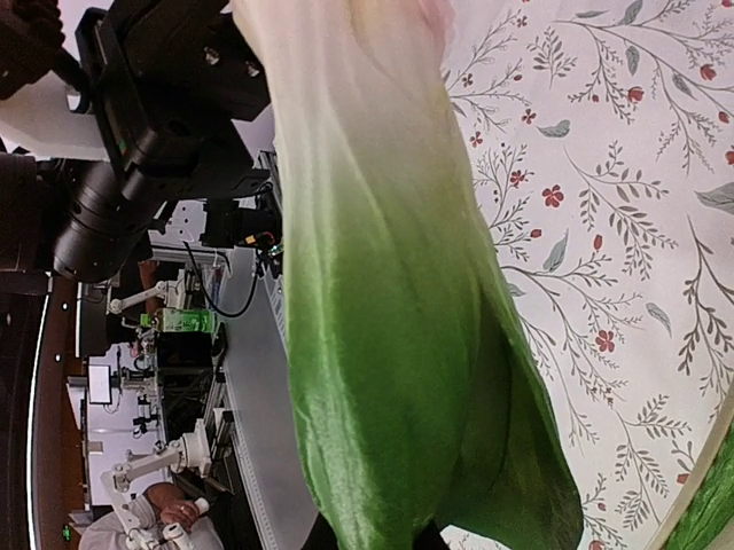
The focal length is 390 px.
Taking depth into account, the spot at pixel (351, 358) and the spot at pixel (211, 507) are 1204 millimetres apart.
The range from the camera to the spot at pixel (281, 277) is 631 millimetres.
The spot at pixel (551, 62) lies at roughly 246 millimetres from the camera.
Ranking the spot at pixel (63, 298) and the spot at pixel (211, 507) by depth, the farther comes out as the spot at pixel (63, 298).
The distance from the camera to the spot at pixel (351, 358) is 68 millimetres.
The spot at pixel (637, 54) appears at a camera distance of 188 millimetres.
